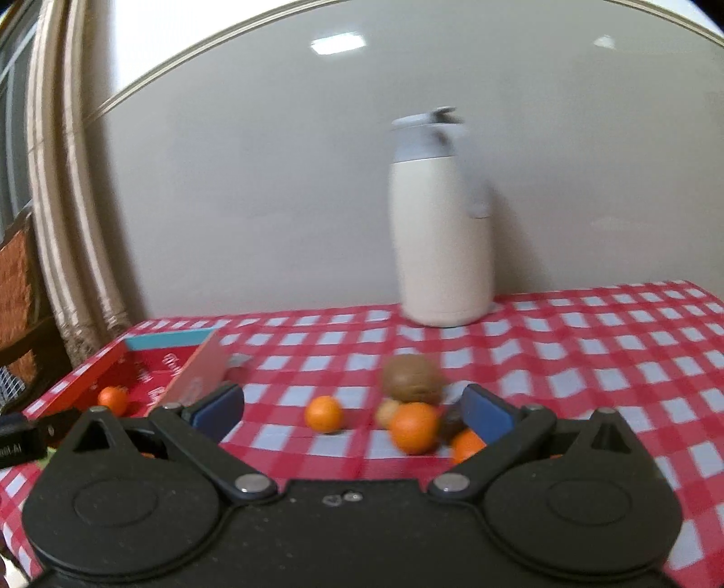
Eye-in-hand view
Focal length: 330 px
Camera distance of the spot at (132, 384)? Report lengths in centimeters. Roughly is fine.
38 cm
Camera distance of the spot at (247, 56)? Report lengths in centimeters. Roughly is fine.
45 cm
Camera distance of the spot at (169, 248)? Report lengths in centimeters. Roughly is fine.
62 cm
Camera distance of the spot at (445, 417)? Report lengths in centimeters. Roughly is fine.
22 cm
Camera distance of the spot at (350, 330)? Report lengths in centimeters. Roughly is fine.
45 cm
